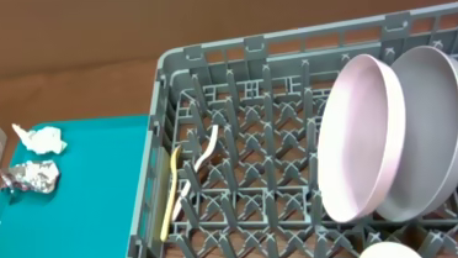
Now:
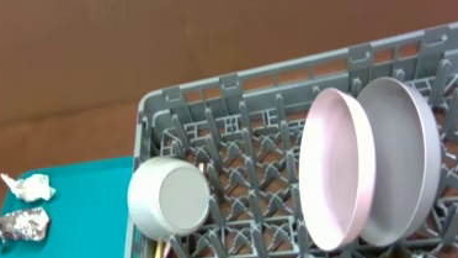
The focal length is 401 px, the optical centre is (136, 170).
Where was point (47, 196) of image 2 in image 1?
[58, 150]
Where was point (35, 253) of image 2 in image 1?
[43, 205]
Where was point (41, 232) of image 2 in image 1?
[50, 185]
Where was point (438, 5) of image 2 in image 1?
out of view
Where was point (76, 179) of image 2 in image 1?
[89, 135]
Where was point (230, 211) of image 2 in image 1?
[244, 177]
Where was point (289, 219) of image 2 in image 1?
[304, 189]
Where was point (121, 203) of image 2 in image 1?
[133, 161]
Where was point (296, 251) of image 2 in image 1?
[307, 221]
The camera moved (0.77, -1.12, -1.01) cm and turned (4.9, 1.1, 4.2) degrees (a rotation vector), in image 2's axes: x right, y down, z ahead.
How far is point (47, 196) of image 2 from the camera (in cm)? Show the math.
Match in image 1: (58, 150)
Lens distortion: small
With the camera's turn undone = (58, 150) rotated by (-4.9, -1.1, -4.2) degrees = (50, 190)
Parallax in y = 190 - 196 = -6 px, too small to triangulate
Depth by eye ~ 74.3 cm
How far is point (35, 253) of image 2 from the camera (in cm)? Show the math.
Match in image 1: (43, 205)
Lens distortion: small
With the camera's turn undone = (43, 205) rotated by (-4.9, -1.1, -4.2) degrees = (38, 247)
Parallax in y = 247 - 253 = -6 px, too small to triangulate
Depth by eye ~ 69.8 cm
